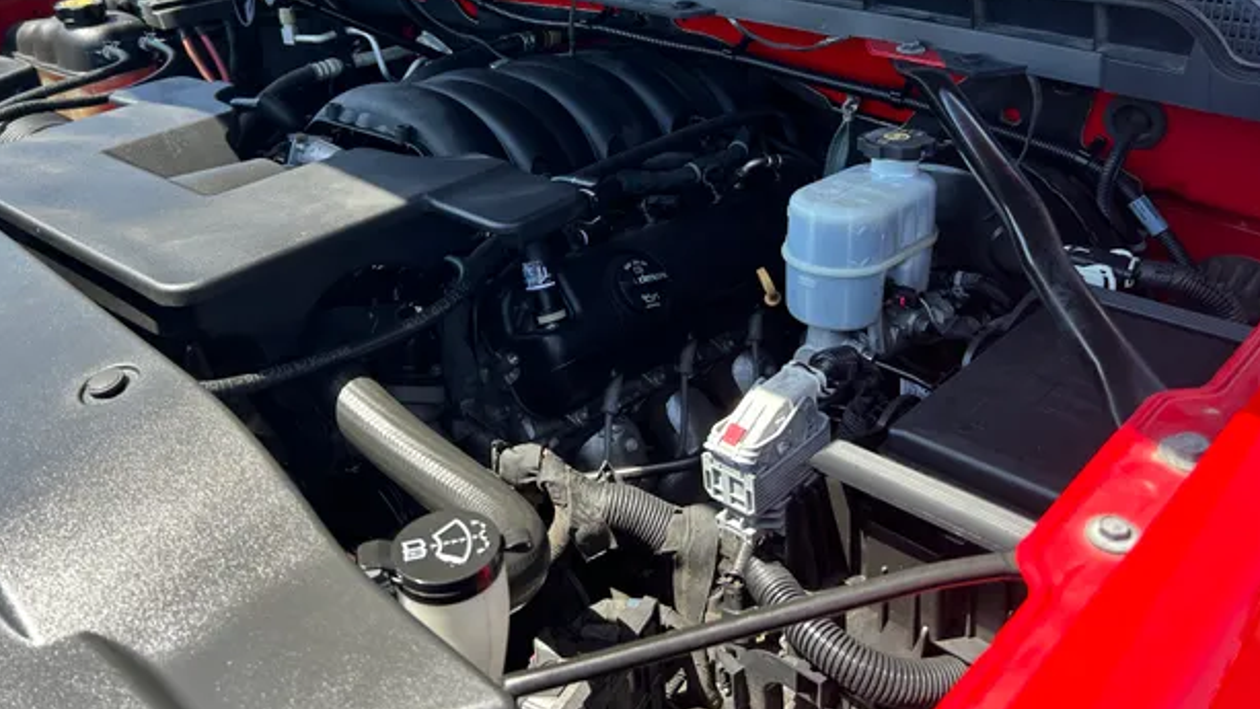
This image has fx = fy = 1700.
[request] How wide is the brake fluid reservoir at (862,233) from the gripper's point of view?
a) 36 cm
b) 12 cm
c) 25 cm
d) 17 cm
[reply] b
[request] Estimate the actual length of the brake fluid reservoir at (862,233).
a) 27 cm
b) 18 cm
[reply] b
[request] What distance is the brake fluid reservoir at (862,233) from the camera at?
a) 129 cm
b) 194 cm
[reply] a
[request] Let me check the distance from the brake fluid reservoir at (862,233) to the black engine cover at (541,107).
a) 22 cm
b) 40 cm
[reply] b
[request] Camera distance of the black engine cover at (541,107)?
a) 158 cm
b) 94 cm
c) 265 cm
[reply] a
